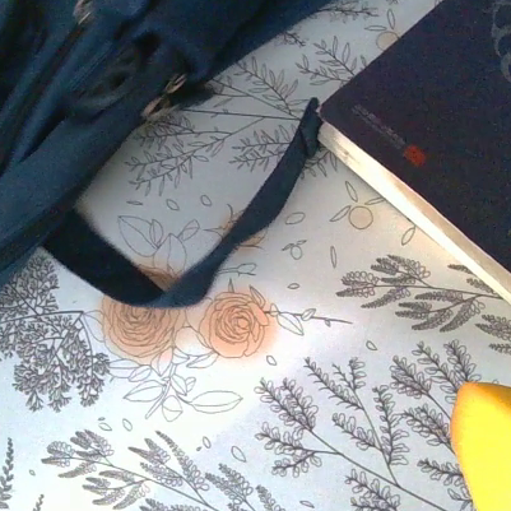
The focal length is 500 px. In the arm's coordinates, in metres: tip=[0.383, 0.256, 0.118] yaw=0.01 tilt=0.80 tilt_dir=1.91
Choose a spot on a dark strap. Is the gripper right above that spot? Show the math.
Dark strap: pixel (75, 245)
Going straight down, the gripper lands at: (306, 394)
Gap right in the picture ≈ -0.101 m
Gap up in the picture ≈ 0.067 m
Picture right, in the arm's axes = (cos(yaw), sin(yaw)) = (cos(0.01), sin(0.01)) = (1.000, 0.010)
Picture up, in the arm's axes = (-sin(yaw), cos(yaw)) = (-0.010, 1.000)
Move = gap right × picture right + gap up × picture up = -0.101 × (1.000, 0.010) + 0.067 × (-0.010, 1.000) = (-0.102, 0.066) m
Target = tip + move = (0.383, 0.256) + (-0.102, 0.066) = (0.281, 0.322) m
Length of the move = √((-0.102)² + 0.066²) = 0.121 m
Lined up (within 0.02 m)? 0.121 ≥ 0.02, so no
